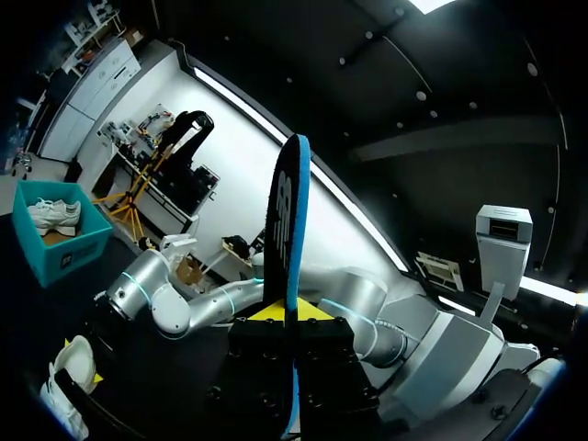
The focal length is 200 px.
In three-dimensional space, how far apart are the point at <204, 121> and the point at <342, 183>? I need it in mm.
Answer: About 2334 millimetres apart.
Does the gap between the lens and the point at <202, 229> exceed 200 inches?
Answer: No
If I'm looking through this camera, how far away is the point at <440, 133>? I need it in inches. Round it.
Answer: The point at <440, 133> sits about 52 inches away.
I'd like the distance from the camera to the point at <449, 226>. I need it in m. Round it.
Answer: The point at <449, 226> sits about 2.59 metres away.
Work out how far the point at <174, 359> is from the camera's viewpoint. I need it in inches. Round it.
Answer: Looks like 16 inches.
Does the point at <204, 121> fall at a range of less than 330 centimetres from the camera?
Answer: Yes
